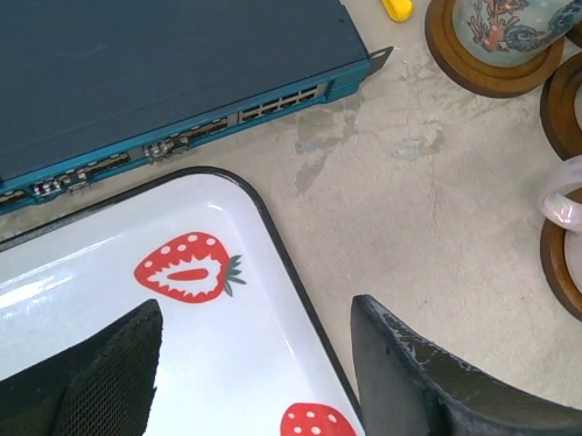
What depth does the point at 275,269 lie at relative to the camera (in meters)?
0.33

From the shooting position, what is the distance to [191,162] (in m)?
0.34

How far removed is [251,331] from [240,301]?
0.02 m

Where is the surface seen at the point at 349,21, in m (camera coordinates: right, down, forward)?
(0.039, -0.131, 0.335)

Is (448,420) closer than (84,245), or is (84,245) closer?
(448,420)

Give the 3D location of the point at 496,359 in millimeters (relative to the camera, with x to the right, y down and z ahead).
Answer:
(139, 96, 339)

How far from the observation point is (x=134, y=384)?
115 mm

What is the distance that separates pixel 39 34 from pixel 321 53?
0.580ft

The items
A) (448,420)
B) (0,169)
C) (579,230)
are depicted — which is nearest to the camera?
(448,420)

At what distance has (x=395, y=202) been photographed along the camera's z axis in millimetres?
357

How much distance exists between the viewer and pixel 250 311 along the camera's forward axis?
323mm

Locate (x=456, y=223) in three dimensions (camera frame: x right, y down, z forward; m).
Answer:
(0.118, 0.004, 0.358)

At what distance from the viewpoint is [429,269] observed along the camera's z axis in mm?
348

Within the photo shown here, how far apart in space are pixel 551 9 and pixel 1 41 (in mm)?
337

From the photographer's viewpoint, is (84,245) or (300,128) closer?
(84,245)

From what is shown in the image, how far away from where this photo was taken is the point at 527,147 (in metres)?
0.38

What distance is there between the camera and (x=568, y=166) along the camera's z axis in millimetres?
290

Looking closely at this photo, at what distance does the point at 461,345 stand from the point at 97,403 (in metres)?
0.29

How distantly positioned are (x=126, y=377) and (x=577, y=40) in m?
0.43

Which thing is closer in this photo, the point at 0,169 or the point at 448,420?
the point at 448,420

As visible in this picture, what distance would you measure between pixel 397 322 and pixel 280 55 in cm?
24.5

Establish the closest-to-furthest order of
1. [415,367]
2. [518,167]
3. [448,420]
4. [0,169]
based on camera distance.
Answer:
[448,420], [415,367], [0,169], [518,167]

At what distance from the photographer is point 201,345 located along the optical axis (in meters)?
0.32
